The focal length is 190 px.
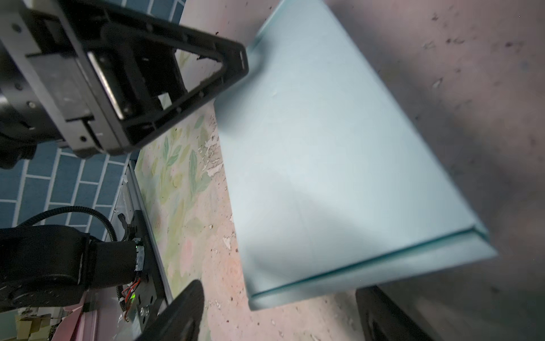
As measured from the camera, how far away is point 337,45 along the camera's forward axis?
0.09 m

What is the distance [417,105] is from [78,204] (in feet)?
2.35

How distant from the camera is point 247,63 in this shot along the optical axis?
115 millimetres

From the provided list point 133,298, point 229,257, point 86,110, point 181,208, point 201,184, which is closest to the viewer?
point 86,110

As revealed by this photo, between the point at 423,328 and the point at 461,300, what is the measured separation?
20mm

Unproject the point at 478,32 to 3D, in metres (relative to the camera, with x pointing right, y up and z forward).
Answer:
(0.094, 0.064, 0.090)

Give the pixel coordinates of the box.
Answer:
(324, 148)

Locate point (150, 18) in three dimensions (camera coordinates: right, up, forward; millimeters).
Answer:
(-60, 71, 92)

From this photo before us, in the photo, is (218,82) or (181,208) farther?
(181,208)

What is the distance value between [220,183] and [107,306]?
0.48 meters

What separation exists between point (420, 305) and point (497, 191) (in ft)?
0.18

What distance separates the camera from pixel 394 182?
68 mm

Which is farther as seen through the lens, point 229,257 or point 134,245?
point 134,245

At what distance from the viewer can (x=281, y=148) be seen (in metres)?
0.10

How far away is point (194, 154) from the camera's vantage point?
26.8cm

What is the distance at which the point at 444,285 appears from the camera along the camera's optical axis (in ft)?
0.28

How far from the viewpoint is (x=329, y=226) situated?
0.08 meters

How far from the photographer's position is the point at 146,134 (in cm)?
10.9
